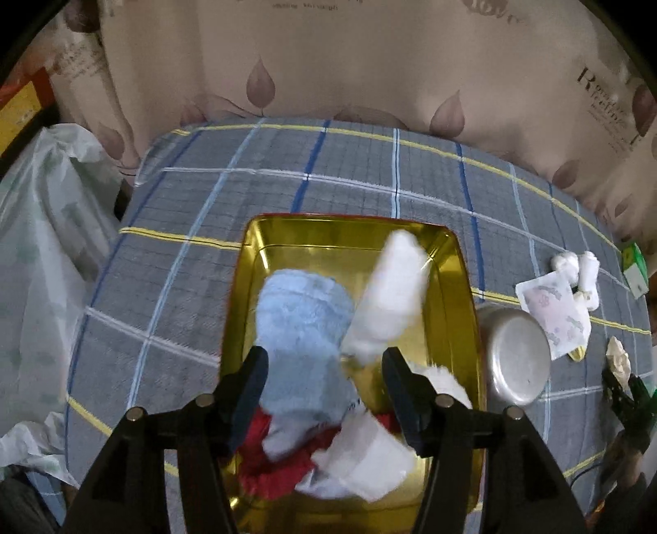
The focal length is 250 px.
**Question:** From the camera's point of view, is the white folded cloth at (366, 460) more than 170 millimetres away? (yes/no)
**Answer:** no

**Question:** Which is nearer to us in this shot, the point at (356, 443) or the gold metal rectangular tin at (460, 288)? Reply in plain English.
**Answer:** Between the point at (356, 443) and the gold metal rectangular tin at (460, 288), the one closer to the camera is the point at (356, 443).

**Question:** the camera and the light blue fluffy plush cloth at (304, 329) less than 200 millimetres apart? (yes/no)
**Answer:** yes

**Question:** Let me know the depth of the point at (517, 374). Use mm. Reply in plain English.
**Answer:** The depth of the point at (517, 374) is 150 millimetres.

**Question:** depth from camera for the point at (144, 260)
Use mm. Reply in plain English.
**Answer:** Measured from the camera, the point at (144, 260) is 224 millimetres away.

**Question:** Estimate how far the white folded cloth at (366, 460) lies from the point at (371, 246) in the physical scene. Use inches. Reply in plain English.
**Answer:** The Euclidean distance from the point at (371, 246) to the white folded cloth at (366, 460) measures 7.1 inches.

